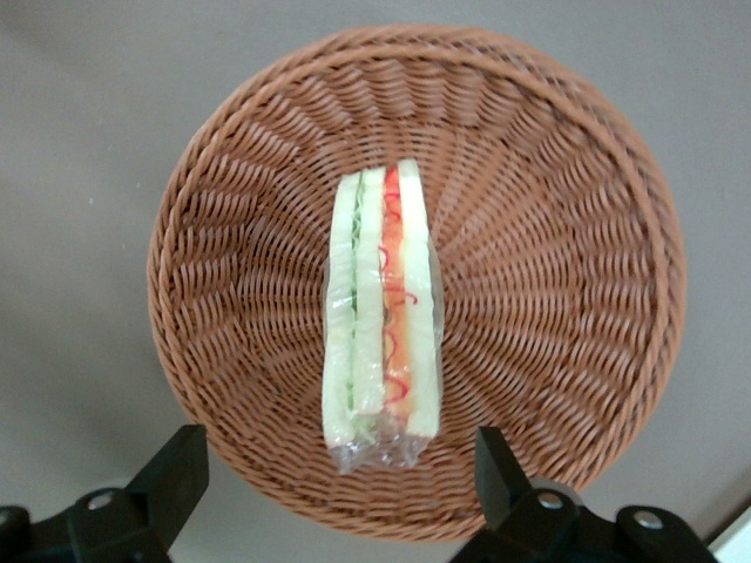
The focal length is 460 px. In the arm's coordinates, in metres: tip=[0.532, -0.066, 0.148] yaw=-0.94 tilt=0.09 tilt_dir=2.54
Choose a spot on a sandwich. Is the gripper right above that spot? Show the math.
Sandwich: at (380, 317)
Where the gripper would land: (353, 404)
Error right in the picture ~ 0.010 m
Error up in the picture ~ 0.031 m
Picture right, in the arm's axes = (cos(yaw), sin(yaw)) = (cos(-0.94), sin(-0.94)) = (0.590, -0.808)
Picture up, in the arm's axes = (-sin(yaw), cos(yaw)) = (0.808, 0.590)
Move = error right * picture right + error up * picture up = 0.010 * (0.590, -0.808) + 0.031 * (0.808, 0.590) = (0.031, 0.010) m
New position = tip + move = (0.532, -0.066) + (0.031, 0.010) = (0.563, -0.056) m
Distance to move = sqrt(0.031**2 + 0.010**2) = 0.033 m
Lined up (within 0.02 m)? 0.033 >= 0.02, so no
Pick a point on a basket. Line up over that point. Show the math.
Basket: at (563, 293)
Where the gripper would land: (353, 404)
Error right in the picture ~ 0.118 m
Error up in the picture ~ 0.023 m
Picture right, in the arm's axes = (cos(yaw), sin(yaw)) = (cos(-0.94), sin(-0.94)) = (0.590, -0.808)
Picture up, in the arm's axes = (-sin(yaw), cos(yaw)) = (0.808, 0.590)
Move = error right * picture right + error up * picture up = 0.118 * (0.590, -0.808) + 0.023 * (0.808, 0.590) = (0.088, -0.082) m
New position = tip + move = (0.532, -0.066) + (0.088, -0.082) = (0.620, -0.148) m
Distance to move = sqrt(0.088**2 + (-0.082)**2) = 0.120 m
Already lined up (within 0.02 m)? 0.120 >= 0.02, so no
